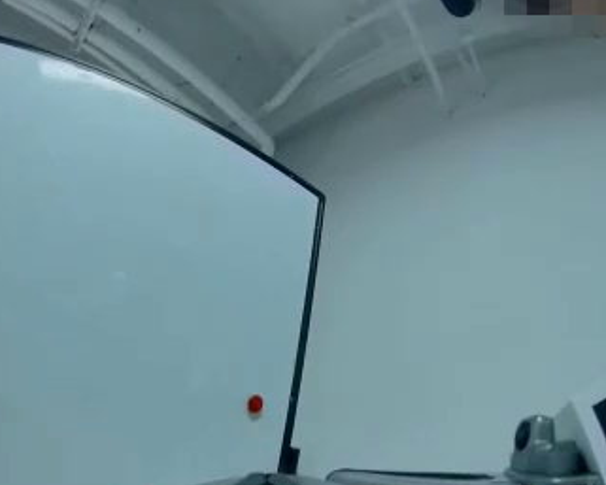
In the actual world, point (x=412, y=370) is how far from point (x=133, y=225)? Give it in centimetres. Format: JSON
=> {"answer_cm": 110.4}
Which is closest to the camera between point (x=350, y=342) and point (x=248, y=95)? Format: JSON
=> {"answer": "point (x=350, y=342)"}
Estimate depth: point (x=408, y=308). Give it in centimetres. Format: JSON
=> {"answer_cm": 121.0}
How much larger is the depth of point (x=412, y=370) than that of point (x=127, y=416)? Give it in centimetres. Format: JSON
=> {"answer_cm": 77.6}
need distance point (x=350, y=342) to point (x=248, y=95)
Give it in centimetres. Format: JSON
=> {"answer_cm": 197.6}
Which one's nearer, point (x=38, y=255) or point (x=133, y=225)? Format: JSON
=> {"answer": "point (x=38, y=255)"}
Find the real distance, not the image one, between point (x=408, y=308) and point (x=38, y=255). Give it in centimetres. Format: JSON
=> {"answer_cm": 125.6}
